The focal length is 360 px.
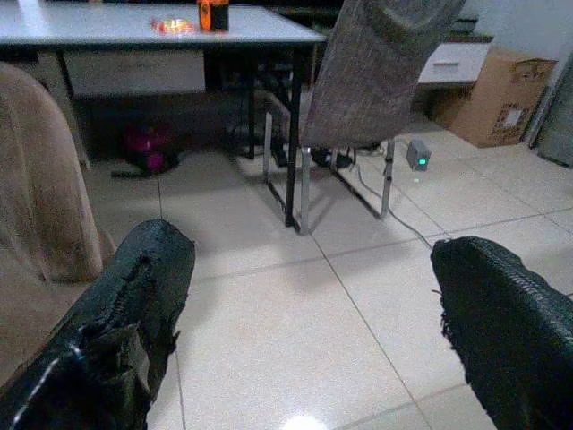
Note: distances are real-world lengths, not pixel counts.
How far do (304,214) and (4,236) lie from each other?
91.4 cm

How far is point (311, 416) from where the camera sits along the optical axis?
87.7cm

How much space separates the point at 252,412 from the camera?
2.868ft

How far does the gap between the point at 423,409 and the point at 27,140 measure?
103.3 centimetres

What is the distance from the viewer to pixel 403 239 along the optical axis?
55.47 inches

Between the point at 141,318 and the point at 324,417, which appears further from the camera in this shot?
the point at 324,417

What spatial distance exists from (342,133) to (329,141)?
0.050 m

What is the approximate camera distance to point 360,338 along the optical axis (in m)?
1.047

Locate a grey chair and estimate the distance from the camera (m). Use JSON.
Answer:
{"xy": [376, 72], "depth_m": 1.064}

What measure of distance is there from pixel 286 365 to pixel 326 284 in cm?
31.3

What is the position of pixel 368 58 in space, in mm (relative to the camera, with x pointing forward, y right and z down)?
(1026, 227, -437)

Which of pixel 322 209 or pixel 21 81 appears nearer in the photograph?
pixel 21 81

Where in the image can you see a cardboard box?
(491, 107)

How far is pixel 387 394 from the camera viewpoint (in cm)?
92.4

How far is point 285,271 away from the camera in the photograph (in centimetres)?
124.7

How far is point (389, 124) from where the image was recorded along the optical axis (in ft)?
4.060

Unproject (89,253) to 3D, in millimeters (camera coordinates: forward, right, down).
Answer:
(694, -382, 78)

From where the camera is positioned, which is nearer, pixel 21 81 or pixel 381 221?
pixel 21 81

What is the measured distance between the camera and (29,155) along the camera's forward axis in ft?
2.043
